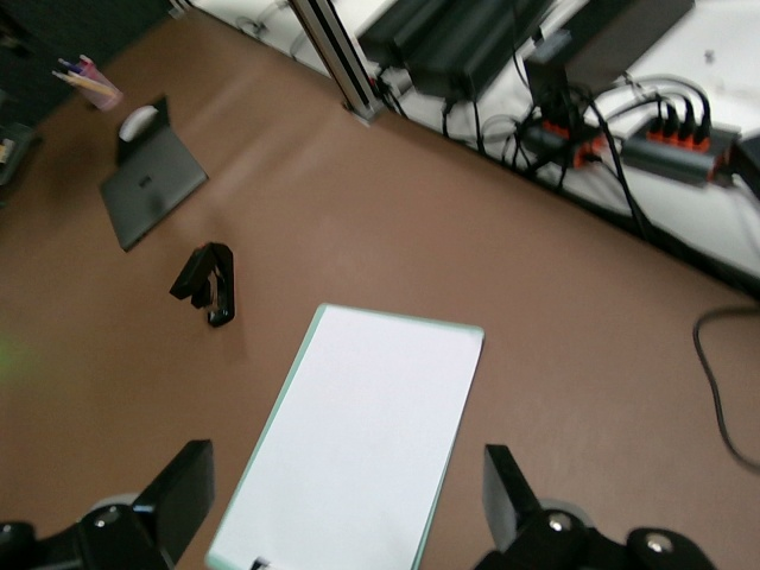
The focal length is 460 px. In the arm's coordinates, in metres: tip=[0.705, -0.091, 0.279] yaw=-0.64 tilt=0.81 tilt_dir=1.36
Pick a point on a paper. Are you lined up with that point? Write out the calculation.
Paper: pixel (339, 487)
Where the gripper would land, going straight down: (506, 535)
Offset right in the image ≈ -0.156 m
Offset up in the image ≈ 0.052 m
Image right, in the arm's axes = (cos(yaw), sin(yaw)) = (cos(-0.64), sin(-0.64)) = (0.802, -0.597)
Image up, in the arm's axes = (-sin(yaw), cos(yaw)) = (0.597, 0.802)
Move = offset right · image right + offset up · image up = -0.156 · (0.802, -0.597) + 0.052 · (0.597, 0.802) = (-0.094, 0.135) m
New position = tip + move = (0.705, -0.091) + (-0.094, 0.135) = (0.611, 0.044) m
Length of the move = √((-0.094)² + 0.135²) = 0.165 m
Lined up (within 0.02 m)? 0.165 ≥ 0.02, so no
